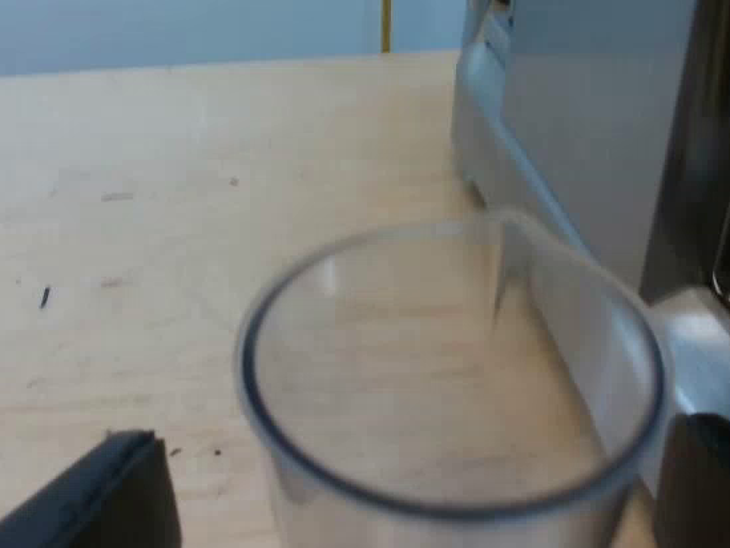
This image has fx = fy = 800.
The 3D distance between the point at (64, 349) and the point at (330, 290) comes to 92 mm.
From the camera's viewpoint, the closer of the table at (152, 194) and the espresso machine at (592, 128) is the espresso machine.
Measured from the camera, the point at (568, 298) is 236 mm away.
For the point at (152, 206) versus the point at (15, 386), closer to the camera is the point at (15, 386).
